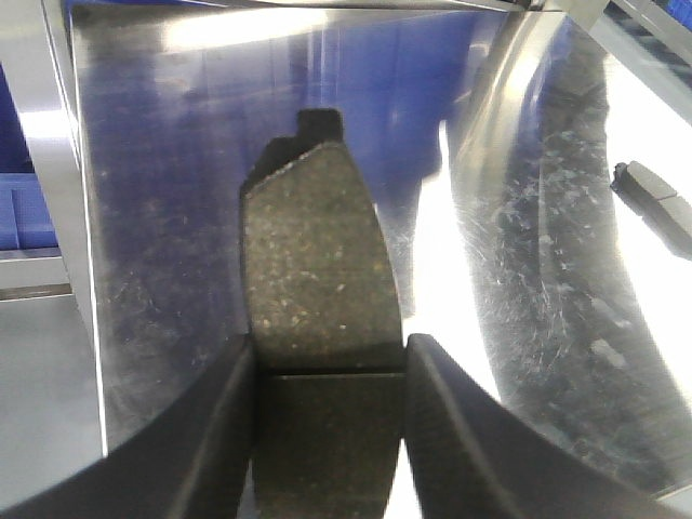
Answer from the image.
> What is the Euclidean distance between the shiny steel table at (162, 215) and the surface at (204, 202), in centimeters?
3.1
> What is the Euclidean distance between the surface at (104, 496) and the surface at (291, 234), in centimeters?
6.3
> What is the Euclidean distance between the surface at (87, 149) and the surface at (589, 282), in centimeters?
38.1
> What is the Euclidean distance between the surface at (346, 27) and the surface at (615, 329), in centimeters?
39.4
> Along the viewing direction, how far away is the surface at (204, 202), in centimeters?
37.7
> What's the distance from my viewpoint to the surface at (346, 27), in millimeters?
572
